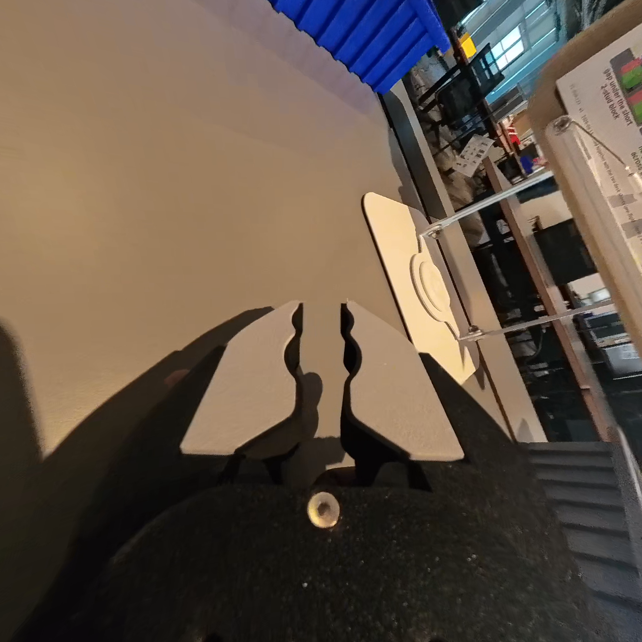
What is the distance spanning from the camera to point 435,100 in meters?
3.818

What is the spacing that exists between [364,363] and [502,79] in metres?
4.528

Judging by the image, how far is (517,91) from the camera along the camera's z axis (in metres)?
3.021

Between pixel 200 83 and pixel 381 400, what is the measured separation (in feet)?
0.732

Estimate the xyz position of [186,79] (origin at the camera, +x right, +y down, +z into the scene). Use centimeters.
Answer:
(-8.4, -15.0, 16.7)

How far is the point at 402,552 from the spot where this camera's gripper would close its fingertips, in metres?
0.111

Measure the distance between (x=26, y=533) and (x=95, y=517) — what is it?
0.177 feet

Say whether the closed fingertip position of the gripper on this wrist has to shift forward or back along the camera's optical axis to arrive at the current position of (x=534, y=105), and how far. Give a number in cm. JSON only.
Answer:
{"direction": "forward", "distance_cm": 12.1}

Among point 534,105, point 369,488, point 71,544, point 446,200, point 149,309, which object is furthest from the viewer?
point 446,200

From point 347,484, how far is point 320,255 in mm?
154

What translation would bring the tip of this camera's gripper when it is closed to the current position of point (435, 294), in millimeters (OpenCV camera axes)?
(129, -22, 160)

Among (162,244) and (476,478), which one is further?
(162,244)

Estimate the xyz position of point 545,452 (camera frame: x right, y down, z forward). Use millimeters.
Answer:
(304, 178, 365)

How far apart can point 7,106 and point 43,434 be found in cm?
12.4

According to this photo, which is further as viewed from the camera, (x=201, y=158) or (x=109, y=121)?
(x=201, y=158)

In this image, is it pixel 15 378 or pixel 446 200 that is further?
pixel 446 200

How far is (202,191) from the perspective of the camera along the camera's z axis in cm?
15.1

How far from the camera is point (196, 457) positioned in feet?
0.202

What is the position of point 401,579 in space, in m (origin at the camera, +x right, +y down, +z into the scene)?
(0.013, 0.040, 0.042)

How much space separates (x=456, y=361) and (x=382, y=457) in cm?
27.9

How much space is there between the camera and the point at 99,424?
9.4cm

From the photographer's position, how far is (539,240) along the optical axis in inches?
82.09

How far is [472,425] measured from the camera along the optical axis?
7.1 centimetres

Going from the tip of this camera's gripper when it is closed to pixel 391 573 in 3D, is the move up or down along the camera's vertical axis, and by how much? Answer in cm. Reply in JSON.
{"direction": "down", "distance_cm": 4.8}

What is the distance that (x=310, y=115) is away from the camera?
259 mm

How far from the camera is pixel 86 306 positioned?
0.101 metres

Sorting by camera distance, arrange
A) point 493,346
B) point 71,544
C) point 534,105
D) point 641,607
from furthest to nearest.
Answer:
point 493,346
point 534,105
point 641,607
point 71,544
